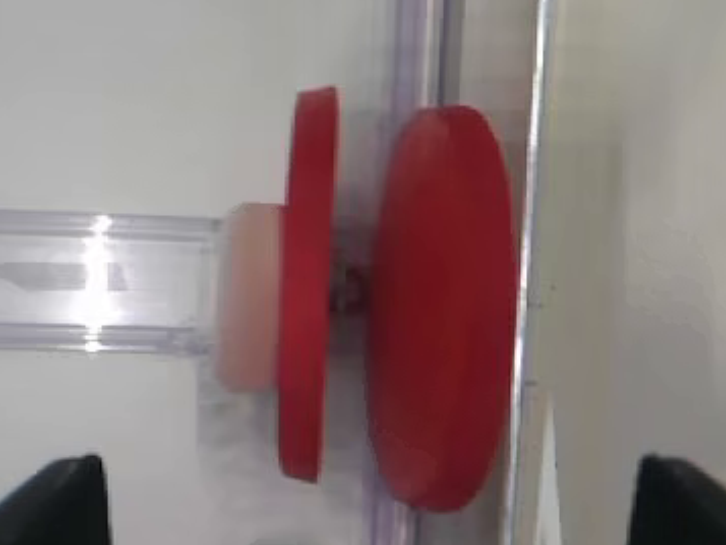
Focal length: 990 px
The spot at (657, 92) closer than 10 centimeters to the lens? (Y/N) N
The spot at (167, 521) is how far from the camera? 25.2 centimeters
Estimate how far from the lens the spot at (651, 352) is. 25.5 centimeters
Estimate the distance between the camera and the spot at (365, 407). 25.4 centimeters
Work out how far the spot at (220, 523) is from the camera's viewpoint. 25.3 centimeters
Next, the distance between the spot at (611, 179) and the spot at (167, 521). 14.1 centimeters
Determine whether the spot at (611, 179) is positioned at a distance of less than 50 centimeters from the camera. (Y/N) Y
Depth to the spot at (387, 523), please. 25.6 centimeters
